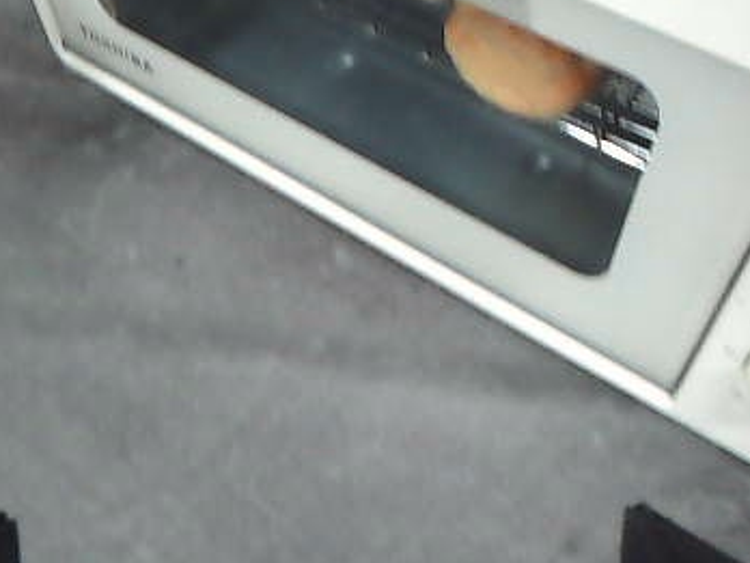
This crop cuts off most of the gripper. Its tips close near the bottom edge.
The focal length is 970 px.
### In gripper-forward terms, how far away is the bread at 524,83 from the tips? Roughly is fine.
It's 7 inches.

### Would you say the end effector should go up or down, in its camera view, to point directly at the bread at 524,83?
The answer is up.

